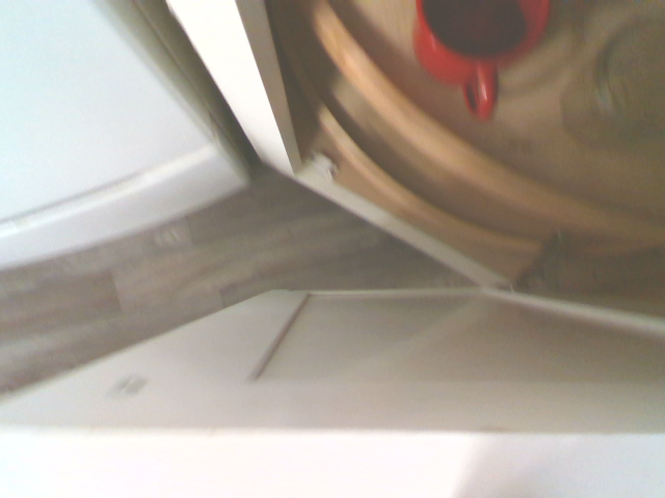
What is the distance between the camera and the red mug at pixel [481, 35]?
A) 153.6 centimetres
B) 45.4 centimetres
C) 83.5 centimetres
B
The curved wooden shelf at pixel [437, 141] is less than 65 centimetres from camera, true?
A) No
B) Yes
B
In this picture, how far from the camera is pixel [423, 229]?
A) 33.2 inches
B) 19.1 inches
A
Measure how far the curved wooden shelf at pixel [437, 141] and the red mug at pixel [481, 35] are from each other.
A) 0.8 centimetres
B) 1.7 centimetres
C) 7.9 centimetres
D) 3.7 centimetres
C
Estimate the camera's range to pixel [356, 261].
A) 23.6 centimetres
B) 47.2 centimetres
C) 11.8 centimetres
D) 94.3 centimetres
D
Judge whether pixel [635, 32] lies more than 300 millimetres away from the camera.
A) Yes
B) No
A
